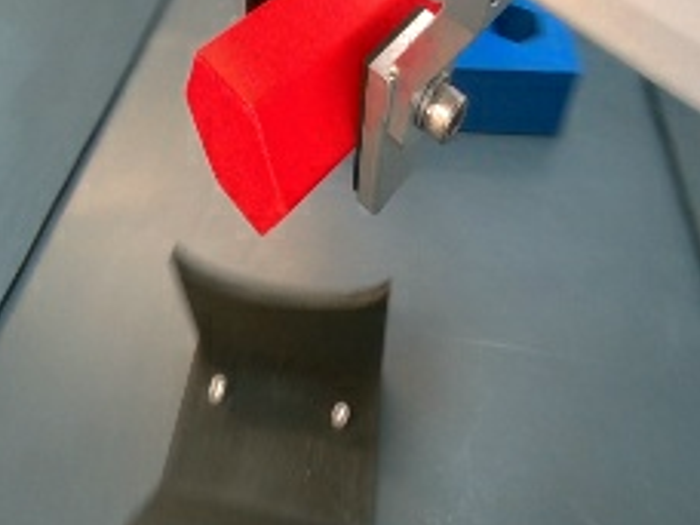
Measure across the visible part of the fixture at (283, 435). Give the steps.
Physical span ≈ 11.7 cm
Endpoints: (179, 418), (376, 450)
Apparent span = √((376 − 179)² + (450 − 418)²) = 200 px
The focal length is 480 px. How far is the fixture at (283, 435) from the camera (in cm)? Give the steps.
Distance from the camera = focal length × physical span ÷ apparent span = 480 × 11.7 ÷ 200 = 28.1 cm
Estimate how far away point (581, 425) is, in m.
0.28
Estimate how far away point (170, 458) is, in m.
0.28
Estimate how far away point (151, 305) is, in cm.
33.6
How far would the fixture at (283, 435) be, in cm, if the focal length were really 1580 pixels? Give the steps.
Distance from the camera = focal length × physical span ÷ apparent span = 1580 × 11.7 ÷ 200 = 92.4 cm
